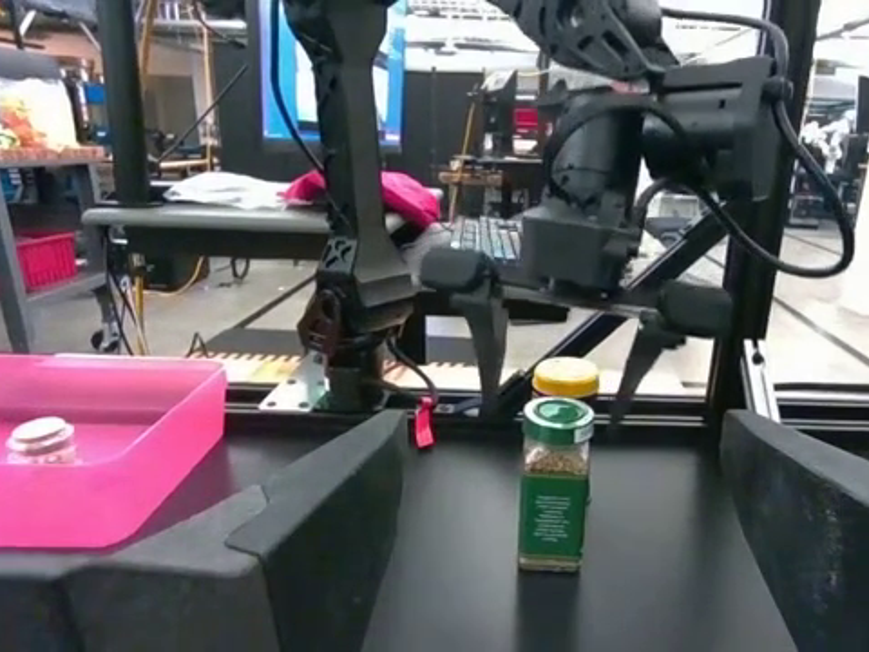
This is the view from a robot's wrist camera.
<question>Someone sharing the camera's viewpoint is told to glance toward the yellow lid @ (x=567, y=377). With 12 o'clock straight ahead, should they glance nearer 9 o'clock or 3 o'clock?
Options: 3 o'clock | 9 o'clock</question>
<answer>3 o'clock</answer>
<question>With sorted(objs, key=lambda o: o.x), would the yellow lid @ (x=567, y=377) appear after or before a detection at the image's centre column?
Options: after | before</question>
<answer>after</answer>
